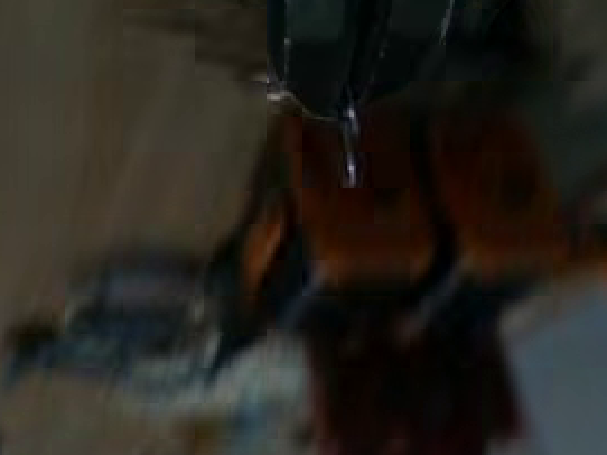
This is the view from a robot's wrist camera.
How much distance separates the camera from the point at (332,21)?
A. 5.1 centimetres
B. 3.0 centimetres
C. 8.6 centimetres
C.
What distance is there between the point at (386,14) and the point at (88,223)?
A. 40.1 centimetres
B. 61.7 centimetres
A.
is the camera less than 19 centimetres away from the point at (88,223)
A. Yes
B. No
B.
